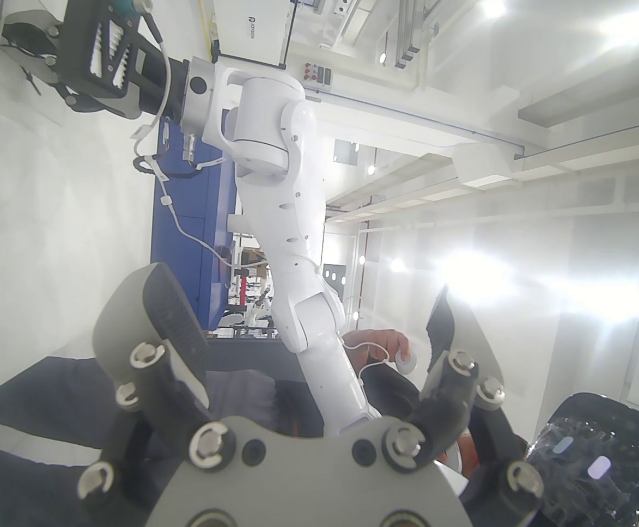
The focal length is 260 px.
**Question:** How far from the camera would you say the spot at pixel [523, 241] is?
(A) 4.50 m
(B) 2.77 m
**Answer:** A

**Question:** What's the depth of the spot at pixel [535, 133] in this frame?
(A) 2.11 m
(B) 6.52 m
(C) 4.48 m
(D) 3.08 m
**Answer:** C

**Question:** Quick check: how far is the spot at pixel [269, 354] from the spot at pixel [523, 241]?
(A) 4.77 m
(B) 12.80 m
(C) 20.98 m
(D) 7.81 m
**Answer:** A

**Question:** Which of the two, the spot at pixel [83, 102] or the spot at pixel [477, 127], is further from the camera?
(A) the spot at pixel [477, 127]
(B) the spot at pixel [83, 102]
**Answer:** A

